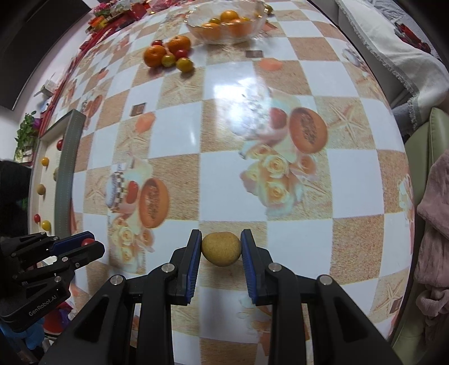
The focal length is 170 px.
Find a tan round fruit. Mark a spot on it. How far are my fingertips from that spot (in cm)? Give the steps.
Where the fingertips would meet: pixel (221, 239), depth ≈ 12.9 cm
Tan round fruit: pixel (220, 248), depth ≈ 10.5 cm
Forward = object depth - fingertip depth = 10.5 - 12.9 = -2.4 cm
Right of the fingertips ≈ -0.1 cm
Down from the fingertips ≈ -0.1 cm
Straight-line distance = √(forward² + right² + down²) = √((-2.4)² + (-0.1)² + (-0.1)²) = 2.4 cm
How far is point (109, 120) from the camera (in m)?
0.208
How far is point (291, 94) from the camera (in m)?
0.155
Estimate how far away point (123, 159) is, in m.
0.188
